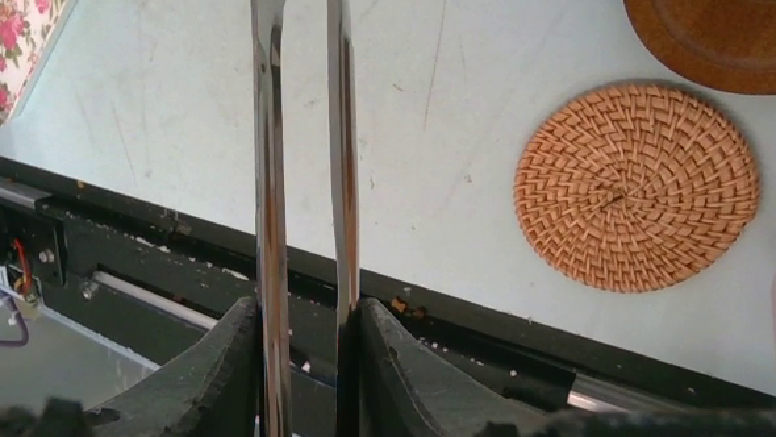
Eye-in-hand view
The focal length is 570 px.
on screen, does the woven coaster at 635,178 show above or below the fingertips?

above

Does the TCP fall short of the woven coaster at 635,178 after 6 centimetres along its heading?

yes

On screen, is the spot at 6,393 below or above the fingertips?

below

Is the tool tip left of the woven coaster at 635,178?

yes

